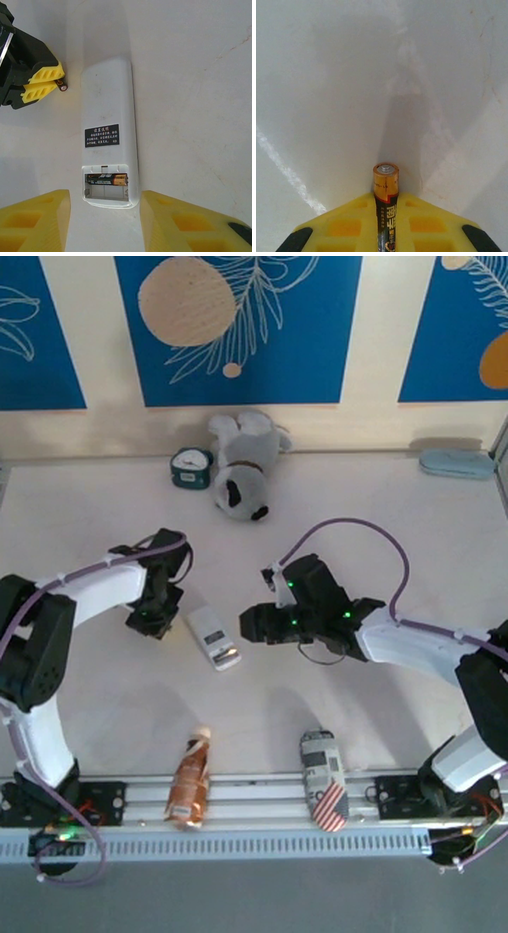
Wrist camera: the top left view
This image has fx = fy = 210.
Determine if the end effector, advanced 18 centimetres along its pointing direction, would still be short of the remote control located at (109, 121).
A. No B. Yes
A.
